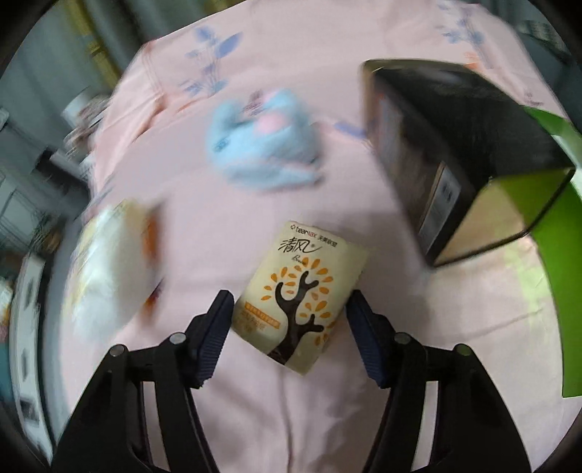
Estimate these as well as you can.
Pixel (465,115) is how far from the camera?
That's 7.9 cm.
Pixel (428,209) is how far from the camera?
That's 10.8 cm.
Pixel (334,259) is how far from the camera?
That's 11.6 cm.
